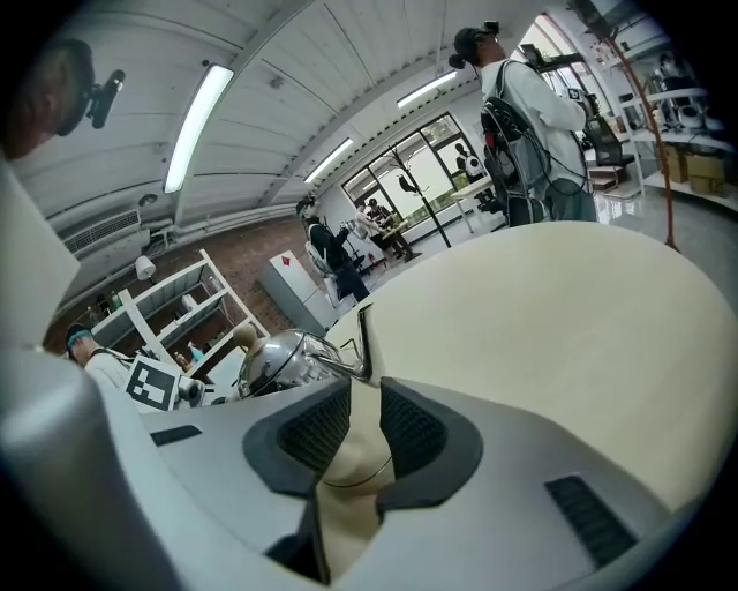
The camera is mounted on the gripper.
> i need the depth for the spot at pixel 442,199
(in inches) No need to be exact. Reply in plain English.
The estimated depth of the spot at pixel 442,199 from the camera is 165 in.
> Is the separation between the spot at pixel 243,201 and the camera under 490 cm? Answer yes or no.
Yes
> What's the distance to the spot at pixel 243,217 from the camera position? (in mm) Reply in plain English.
The spot at pixel 243,217 has a depth from the camera of 2582 mm.
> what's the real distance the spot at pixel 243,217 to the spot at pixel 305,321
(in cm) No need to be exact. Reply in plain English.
The distance of the spot at pixel 243,217 from the spot at pixel 305,321 is about 219 cm.
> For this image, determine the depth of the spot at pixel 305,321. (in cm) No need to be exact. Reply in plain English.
The distance from the camera to the spot at pixel 305,321 is 286 cm.
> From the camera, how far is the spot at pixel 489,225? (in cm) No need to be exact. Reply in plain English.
Relative to the camera, the spot at pixel 489,225 sits at a depth of 238 cm.
